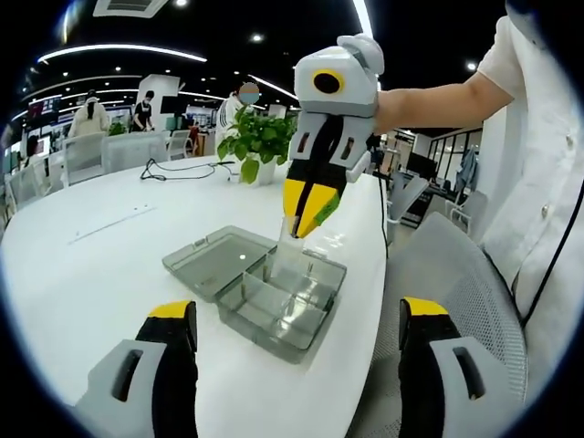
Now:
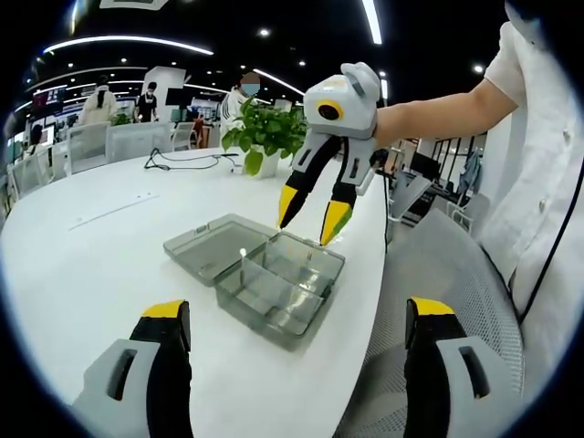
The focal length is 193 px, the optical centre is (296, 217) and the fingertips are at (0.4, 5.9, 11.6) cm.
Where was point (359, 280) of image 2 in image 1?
[360, 289]
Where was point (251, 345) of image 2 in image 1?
[254, 359]
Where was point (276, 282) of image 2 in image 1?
[277, 295]
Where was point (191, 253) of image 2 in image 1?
[190, 268]
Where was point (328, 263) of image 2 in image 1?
[330, 273]
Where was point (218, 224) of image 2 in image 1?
[216, 237]
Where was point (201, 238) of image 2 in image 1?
[199, 252]
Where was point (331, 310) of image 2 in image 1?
[334, 322]
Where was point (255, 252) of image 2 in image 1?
[255, 265]
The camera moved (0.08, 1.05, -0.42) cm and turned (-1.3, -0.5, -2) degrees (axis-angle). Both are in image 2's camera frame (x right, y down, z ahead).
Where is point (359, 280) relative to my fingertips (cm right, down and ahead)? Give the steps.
Match in image 1: (360, 289)
Lens distortion: small
Without the rotation = (360, 289) rotated by (1.3, 0.5, 2) degrees = (359, 286)
Shift in y = 286 − 280 = 6 px, too small to triangulate
Depth ≈ 31.0 cm
Right of the camera ≈ 11.0 cm
Down from the camera ≈ 10.9 cm
Offset = (right, down, depth) − fingertips = (11.0, 10.9, 31.0) − (0.4, 5.9, 11.6) = (10.6, 5.0, 19.4) cm
Between the fingers? no
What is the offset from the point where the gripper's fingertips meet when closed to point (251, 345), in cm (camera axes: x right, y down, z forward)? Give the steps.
Match in image 1: (254, 359)
Lens distortion: too large to triangulate
Depth ≈ 17.2 cm
Right of the camera ≈ -4.9 cm
Down from the camera ≈ 13.9 cm
Offset = (right, down, depth) − fingertips = (-4.9, 13.9, 17.2) − (0.4, 5.9, 11.6) = (-5.3, 8.0, 5.6) cm
Between the fingers? no
